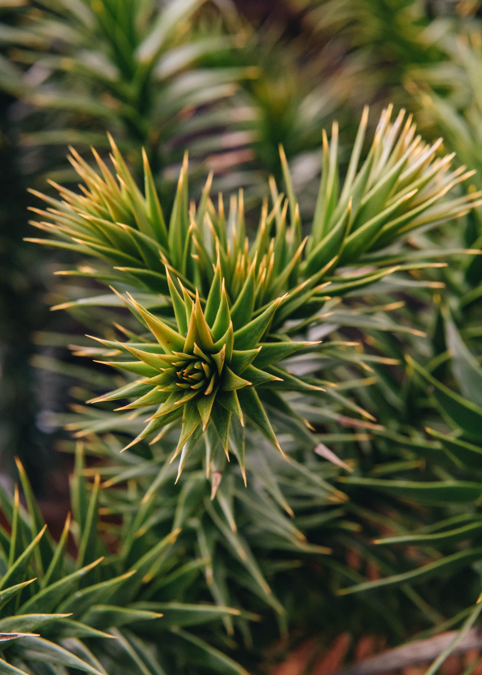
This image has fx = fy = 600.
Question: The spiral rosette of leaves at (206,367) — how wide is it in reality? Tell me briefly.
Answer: The width of the spiral rosette of leaves at (206,367) is 75 millimeters.

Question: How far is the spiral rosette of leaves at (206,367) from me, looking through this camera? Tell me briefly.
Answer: The distance between the lens and the spiral rosette of leaves at (206,367) is 195 millimeters.

